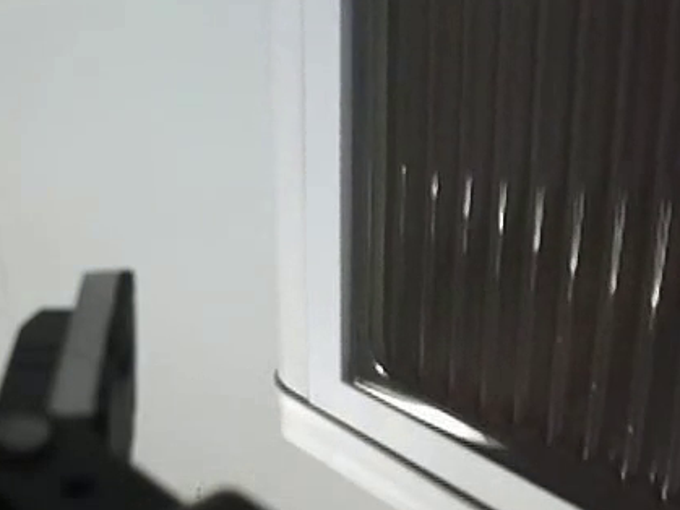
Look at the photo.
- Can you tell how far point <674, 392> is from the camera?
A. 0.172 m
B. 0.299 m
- B.
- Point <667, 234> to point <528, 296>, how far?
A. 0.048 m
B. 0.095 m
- A.
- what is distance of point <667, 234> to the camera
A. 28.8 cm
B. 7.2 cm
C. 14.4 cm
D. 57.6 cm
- A.
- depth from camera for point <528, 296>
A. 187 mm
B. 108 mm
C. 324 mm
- C.
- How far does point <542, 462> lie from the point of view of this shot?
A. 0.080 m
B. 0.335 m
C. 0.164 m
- B.
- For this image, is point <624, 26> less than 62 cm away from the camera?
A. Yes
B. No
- A.
